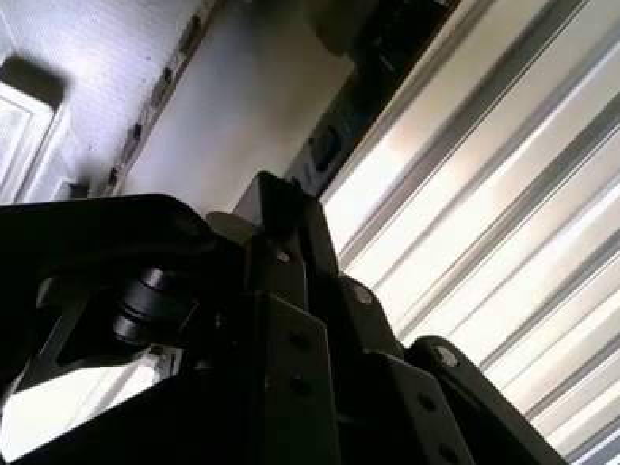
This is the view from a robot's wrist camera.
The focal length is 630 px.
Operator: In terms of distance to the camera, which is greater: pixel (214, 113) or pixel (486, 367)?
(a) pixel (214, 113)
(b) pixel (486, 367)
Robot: b
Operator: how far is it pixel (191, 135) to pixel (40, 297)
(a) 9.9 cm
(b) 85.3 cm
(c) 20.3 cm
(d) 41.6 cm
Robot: a
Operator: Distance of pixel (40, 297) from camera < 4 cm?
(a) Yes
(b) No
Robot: b
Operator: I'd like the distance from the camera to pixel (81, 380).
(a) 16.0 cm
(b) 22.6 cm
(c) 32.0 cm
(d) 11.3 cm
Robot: b
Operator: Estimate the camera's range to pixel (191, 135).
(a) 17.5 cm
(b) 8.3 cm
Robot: a
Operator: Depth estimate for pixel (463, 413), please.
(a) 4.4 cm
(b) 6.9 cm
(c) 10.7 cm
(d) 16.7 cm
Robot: c
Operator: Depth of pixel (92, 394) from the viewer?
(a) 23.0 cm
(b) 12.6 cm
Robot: a
